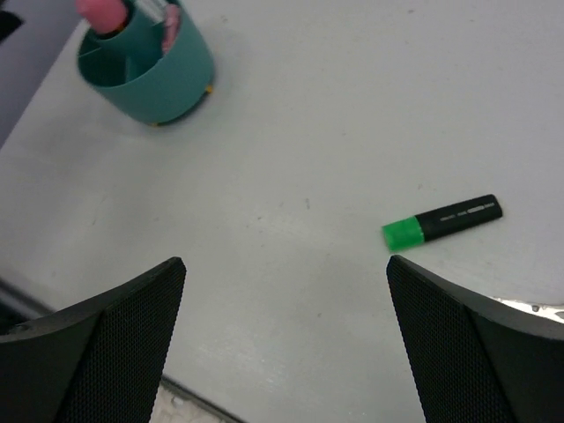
What is the true length of the green highlighter at (x=421, y=228), not its size in pixels? Answer in centimeters. No need to be exact. Tell me briefly. It's about 10 cm long.
please estimate depth for the green highlighter at (x=421, y=228)
Answer in centimeters. No need to be exact. Tell me briefly. 31 cm from the camera.
How far is the teal container at (x=153, y=87) from where the picture was taken? Answer in centimeters. No need to be exact. Tell me briefly. About 39 cm.
